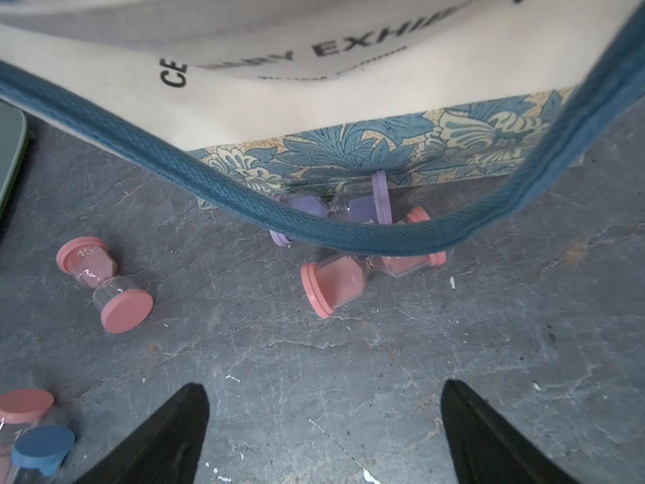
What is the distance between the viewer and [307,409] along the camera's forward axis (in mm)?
224

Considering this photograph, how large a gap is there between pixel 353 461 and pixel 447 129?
0.231 meters

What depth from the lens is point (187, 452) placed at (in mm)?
83

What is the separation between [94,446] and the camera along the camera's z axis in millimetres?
272

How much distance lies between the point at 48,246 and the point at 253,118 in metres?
0.365

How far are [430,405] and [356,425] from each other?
5.9 centimetres

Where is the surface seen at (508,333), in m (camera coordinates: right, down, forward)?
(0.135, 0.062, 0.196)

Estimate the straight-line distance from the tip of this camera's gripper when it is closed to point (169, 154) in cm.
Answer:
10.8

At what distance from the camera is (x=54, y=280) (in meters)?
0.335

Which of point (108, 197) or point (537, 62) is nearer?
point (537, 62)

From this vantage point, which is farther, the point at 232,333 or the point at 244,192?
the point at 232,333

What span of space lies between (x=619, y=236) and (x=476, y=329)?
0.379 ft

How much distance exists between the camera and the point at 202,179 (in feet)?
0.401

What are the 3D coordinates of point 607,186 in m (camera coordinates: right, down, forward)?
(0.210, -0.038, 0.198)

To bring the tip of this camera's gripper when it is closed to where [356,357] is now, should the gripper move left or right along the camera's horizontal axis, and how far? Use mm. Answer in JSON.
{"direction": "right", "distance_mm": 27}

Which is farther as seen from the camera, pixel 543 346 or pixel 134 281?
pixel 134 281

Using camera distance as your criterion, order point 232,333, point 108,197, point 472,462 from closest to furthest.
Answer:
point 472,462, point 232,333, point 108,197

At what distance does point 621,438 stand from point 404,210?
194mm

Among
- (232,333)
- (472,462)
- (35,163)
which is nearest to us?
(472,462)

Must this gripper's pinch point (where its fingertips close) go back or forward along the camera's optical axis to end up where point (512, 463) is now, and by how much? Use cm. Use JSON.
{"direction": "back", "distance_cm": 3.4}

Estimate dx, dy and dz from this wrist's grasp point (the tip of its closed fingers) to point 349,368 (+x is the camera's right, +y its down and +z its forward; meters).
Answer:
(0.021, 0.046, 0.126)

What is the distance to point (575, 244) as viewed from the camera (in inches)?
7.71

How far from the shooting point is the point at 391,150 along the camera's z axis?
18.3 centimetres

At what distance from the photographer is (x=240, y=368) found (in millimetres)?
247

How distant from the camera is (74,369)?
298 millimetres

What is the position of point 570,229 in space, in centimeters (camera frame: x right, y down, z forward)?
(18.4, -0.9, 19.9)

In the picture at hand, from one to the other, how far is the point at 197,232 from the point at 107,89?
15.6 cm
